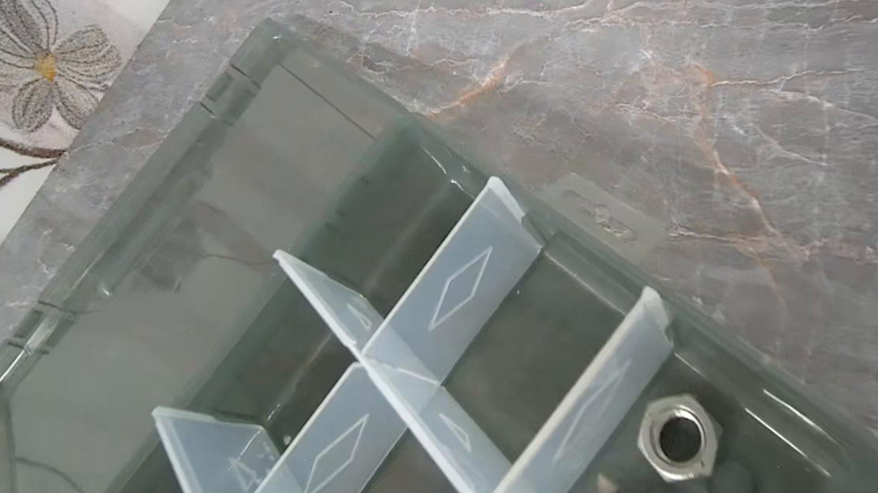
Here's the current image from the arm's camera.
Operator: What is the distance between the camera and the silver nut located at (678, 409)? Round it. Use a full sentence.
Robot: The silver nut located at (678, 409) has a depth from the camera of 7 in.
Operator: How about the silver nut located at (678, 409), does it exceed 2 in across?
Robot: no
